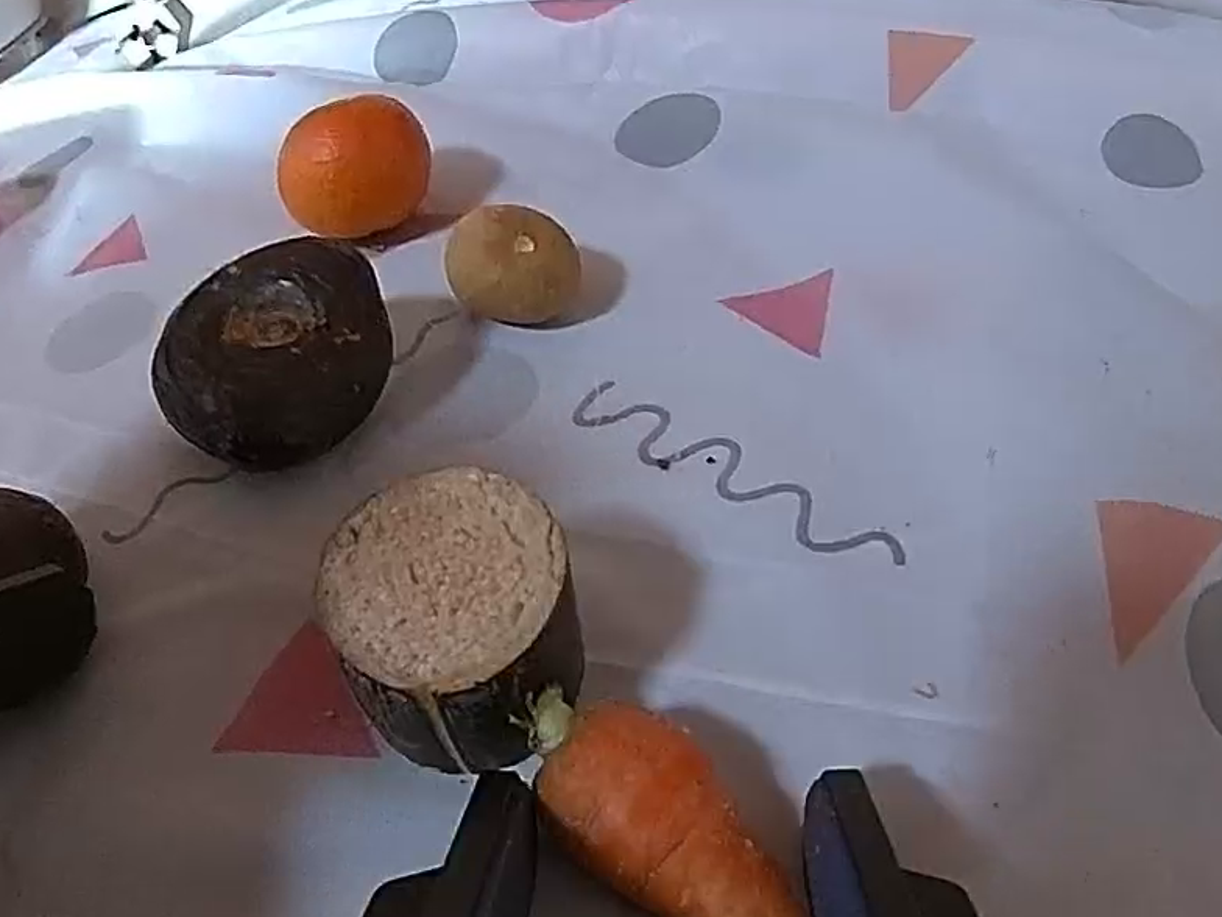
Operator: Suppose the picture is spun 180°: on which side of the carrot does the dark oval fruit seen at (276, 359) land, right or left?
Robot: right
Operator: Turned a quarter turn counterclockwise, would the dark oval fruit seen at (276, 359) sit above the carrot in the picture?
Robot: no
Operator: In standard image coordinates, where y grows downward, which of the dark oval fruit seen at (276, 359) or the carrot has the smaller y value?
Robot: the dark oval fruit
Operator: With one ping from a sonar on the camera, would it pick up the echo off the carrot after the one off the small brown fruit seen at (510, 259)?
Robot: no
